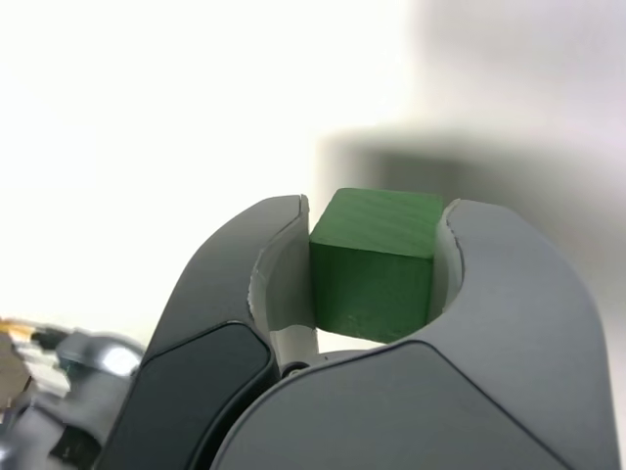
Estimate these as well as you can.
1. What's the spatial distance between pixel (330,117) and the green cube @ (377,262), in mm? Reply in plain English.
The estimated distance from the green cube @ (377,262) to pixel (330,117) is 119 millimeters.
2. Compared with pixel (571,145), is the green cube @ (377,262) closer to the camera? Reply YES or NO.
YES
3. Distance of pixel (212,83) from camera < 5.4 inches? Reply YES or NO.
NO
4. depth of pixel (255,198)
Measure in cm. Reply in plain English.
The camera is separated from pixel (255,198) by 24.6 centimeters.
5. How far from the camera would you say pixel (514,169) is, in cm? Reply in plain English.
Pixel (514,169) lies at roughly 19.4 centimeters from the camera.
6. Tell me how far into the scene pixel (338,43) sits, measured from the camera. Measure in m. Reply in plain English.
The camera sees pixel (338,43) at a depth of 0.183 meters.
